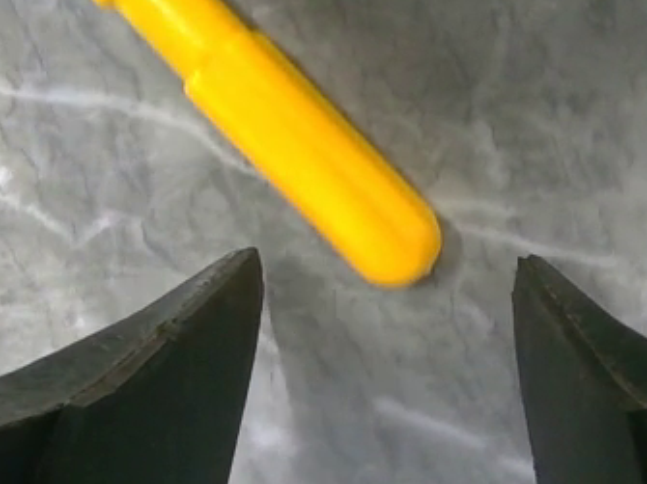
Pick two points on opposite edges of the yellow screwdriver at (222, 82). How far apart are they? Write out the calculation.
Physical size ~ 1.9 cm
Opposite edges: (198, 106), (269, 38)
Apparent size = sqrt((269 - 198)**2 + (106 - 38)**2) = 98 px
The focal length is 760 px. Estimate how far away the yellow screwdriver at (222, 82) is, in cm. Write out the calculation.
Distance = focal length * physical size / apparent size = 760 * 1.9 / 98 = 14.7 cm
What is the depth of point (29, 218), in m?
0.16
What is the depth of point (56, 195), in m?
0.16
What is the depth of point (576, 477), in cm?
9.2
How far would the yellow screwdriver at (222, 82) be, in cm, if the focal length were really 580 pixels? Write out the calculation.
Distance = focal length * physical size / apparent size = 580 * 1.9 / 98 = 11.2 cm
